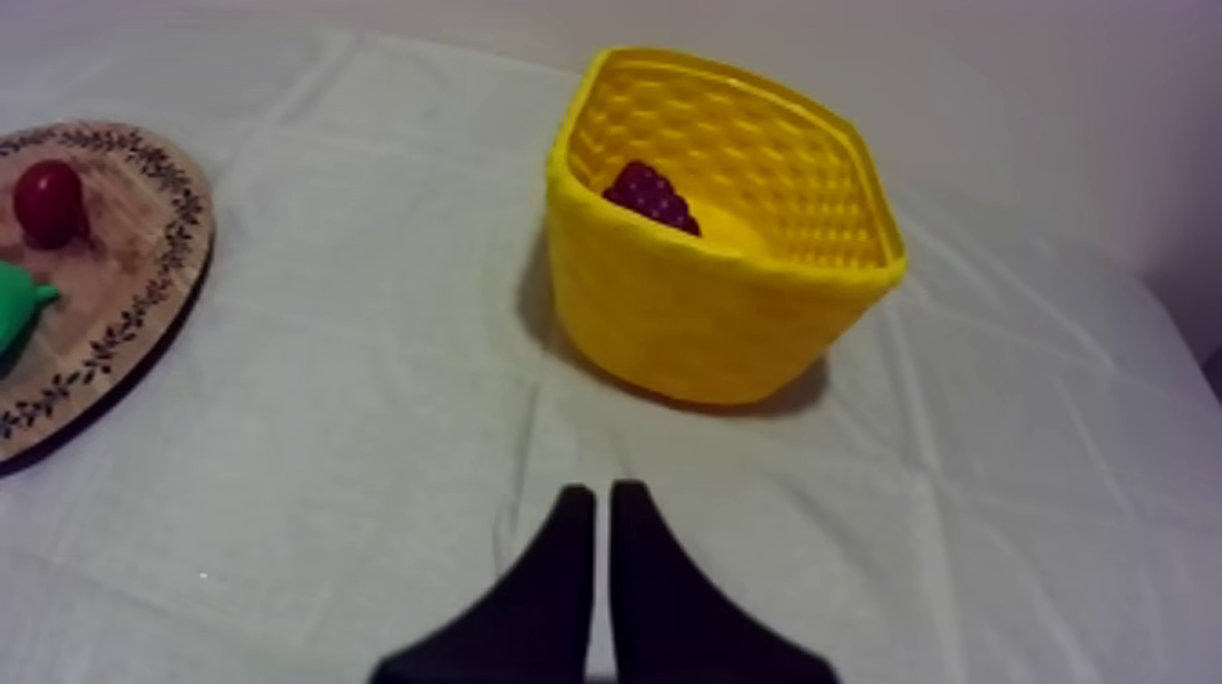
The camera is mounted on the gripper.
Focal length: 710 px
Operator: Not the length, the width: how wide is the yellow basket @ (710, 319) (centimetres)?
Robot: Probably around 15.9cm.
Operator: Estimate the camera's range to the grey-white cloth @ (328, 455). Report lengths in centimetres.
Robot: Approximately 28.5cm.
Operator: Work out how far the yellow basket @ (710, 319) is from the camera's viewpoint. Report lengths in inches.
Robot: About 12.0in from the camera.
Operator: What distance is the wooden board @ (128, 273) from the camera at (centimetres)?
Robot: The camera is 31.0cm from the wooden board @ (128, 273).
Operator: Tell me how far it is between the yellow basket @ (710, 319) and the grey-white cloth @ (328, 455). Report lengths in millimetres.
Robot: 177mm or so.
